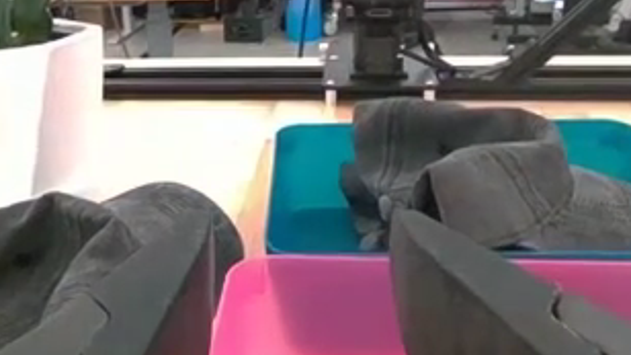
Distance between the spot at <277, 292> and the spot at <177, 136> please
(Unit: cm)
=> 36.6 cm
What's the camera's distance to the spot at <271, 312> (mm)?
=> 347 mm
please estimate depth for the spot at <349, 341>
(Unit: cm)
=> 35.6 cm
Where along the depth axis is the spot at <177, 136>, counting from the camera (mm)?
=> 673 mm
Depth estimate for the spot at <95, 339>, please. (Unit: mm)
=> 63 mm
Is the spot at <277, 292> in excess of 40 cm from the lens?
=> No
